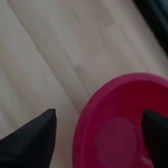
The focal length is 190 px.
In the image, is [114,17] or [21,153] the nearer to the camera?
[21,153]

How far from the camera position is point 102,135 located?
0.584 ft

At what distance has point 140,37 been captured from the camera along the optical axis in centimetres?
22.7

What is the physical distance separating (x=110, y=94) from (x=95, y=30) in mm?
91

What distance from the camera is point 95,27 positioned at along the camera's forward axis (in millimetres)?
209

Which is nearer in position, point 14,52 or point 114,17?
point 14,52

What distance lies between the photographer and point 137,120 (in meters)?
0.186

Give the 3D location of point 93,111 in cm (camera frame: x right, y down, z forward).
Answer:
(0.7, 2.1, 13.9)

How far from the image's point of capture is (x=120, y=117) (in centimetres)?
18.4

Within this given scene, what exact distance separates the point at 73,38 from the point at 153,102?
0.336ft

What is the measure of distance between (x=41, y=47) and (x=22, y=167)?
14.1 centimetres

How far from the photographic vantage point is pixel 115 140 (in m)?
0.181

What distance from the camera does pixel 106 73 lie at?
202 millimetres

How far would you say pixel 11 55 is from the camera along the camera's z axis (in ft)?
0.570

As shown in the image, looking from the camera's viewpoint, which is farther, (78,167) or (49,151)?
(78,167)

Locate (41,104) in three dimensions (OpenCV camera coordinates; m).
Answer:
(-0.040, 0.019, 0.174)

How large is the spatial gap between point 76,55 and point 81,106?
5.3 centimetres
